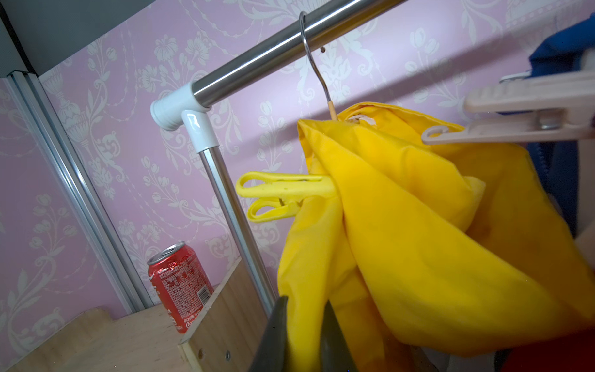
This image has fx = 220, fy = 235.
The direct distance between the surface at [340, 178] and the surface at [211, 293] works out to 32.6 cm.
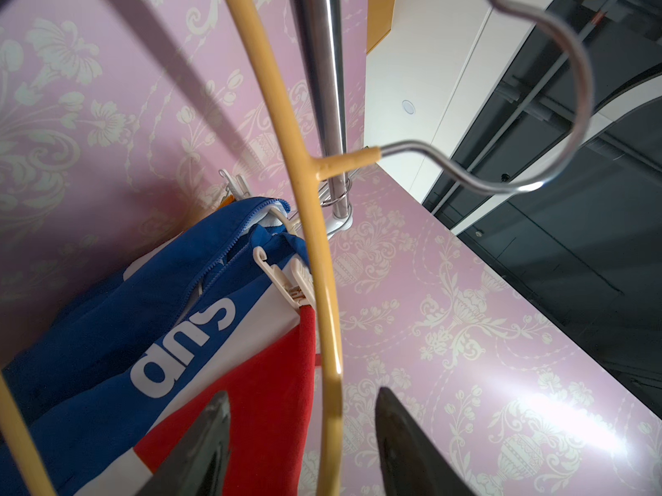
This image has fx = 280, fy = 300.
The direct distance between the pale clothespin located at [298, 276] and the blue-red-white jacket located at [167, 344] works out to 12.5 cm.
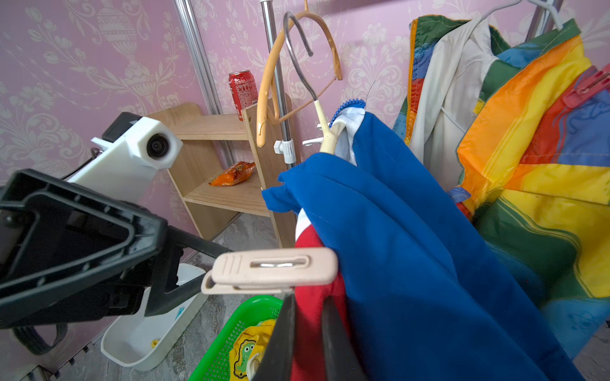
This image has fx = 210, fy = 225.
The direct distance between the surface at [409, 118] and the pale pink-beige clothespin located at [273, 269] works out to 44.3 cm.
